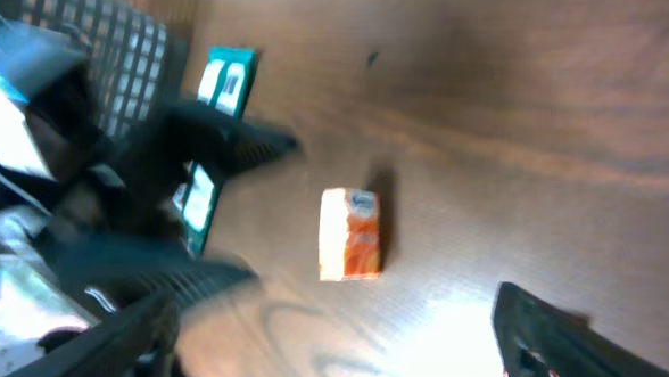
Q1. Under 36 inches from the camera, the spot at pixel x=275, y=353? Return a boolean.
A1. True

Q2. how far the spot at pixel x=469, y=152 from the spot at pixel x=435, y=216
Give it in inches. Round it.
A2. Roughly 2 inches.

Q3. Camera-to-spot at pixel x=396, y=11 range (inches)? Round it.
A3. Roughly 14 inches.

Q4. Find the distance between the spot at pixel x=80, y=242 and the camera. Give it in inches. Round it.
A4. Roughly 6 inches.

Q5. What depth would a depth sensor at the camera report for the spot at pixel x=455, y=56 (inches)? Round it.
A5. Roughly 12 inches.

